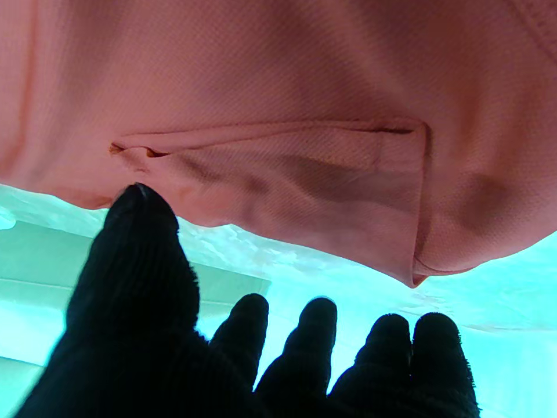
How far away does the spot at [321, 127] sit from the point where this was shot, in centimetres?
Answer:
12.1 cm
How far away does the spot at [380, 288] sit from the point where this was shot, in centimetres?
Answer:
23.5 cm
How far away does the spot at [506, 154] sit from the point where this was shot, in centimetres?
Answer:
11.2 cm
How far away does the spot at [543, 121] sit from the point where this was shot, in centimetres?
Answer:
9.9 cm
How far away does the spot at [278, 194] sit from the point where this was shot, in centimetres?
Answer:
15.6 cm
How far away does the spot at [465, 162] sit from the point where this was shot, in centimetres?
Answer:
12.1 cm
